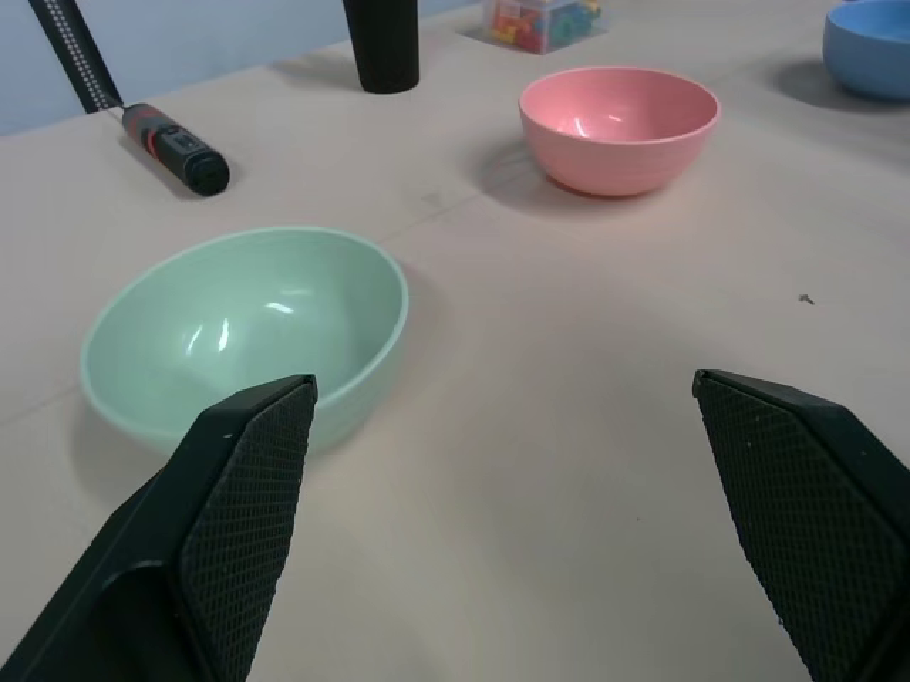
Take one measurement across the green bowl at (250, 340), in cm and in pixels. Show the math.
Real size ≈ 13.8 cm
Opposite edges: (86, 340), (401, 340)
Apparent size = 401 − 86 = 315 px
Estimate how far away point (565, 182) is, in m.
0.392
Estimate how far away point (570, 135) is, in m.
0.348
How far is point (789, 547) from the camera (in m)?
0.075
